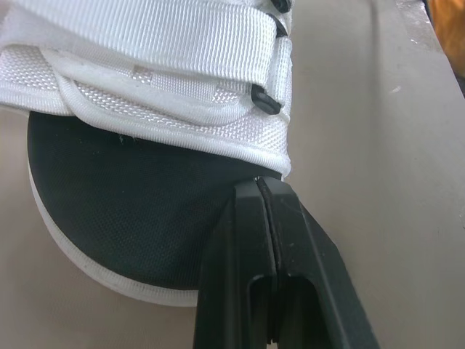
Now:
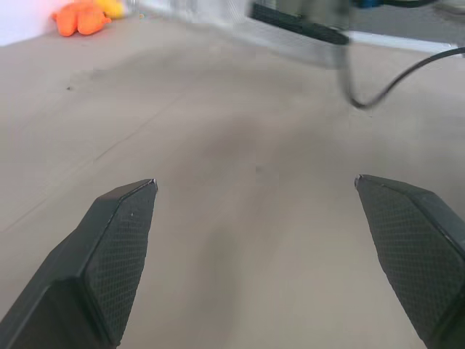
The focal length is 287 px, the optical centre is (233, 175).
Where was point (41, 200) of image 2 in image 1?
out of view
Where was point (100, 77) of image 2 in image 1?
out of view
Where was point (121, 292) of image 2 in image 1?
on the gripper
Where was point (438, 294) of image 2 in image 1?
on the gripper
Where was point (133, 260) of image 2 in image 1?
on the gripper
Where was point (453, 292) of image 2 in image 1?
on the gripper
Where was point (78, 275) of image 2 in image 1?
on the gripper
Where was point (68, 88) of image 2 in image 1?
out of view
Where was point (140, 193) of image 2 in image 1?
on the gripper
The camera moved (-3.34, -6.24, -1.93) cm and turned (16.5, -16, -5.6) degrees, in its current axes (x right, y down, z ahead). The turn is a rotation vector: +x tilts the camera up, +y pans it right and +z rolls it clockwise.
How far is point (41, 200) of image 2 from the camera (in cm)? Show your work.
Same point in image 1: out of view, so can't triangulate
Estimated depth ≈ 21.5 cm
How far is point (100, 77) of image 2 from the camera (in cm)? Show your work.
Same point in image 1: out of view, so can't triangulate
Estimated depth ≈ 40.2 cm
